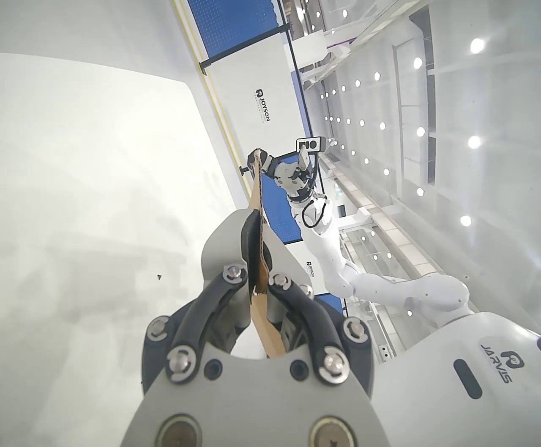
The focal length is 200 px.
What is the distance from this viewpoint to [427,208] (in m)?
4.75

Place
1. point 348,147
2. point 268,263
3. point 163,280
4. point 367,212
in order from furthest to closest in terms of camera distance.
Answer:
point 348,147 → point 367,212 → point 163,280 → point 268,263

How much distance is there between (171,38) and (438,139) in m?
5.12

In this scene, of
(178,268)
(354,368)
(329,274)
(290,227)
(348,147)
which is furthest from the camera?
(348,147)

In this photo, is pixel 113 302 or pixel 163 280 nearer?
pixel 113 302

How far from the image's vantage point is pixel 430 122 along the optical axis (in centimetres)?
405.4

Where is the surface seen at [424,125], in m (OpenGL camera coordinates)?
(3.658, 2.248, -4.237)

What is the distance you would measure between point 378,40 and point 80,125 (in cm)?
696.6

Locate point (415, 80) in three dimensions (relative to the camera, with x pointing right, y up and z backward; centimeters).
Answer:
(338.3, 315.4, -405.3)

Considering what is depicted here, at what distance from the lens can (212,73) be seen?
8.493 ft

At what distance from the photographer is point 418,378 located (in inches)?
14.70

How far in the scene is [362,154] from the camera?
6.72 metres

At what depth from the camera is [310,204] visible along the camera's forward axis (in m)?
0.49

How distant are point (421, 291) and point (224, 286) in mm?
654

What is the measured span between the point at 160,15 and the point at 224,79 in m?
0.98

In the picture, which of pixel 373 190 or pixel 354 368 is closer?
pixel 354 368

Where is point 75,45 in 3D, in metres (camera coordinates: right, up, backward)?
(-0.878, 0.869, -0.853)

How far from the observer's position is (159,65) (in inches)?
61.79

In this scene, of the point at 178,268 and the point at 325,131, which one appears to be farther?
the point at 325,131

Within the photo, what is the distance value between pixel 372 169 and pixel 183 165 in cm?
732.0

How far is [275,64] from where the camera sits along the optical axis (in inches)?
96.39

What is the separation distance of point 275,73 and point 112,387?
3.15m

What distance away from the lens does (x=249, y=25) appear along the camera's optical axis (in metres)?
2.28
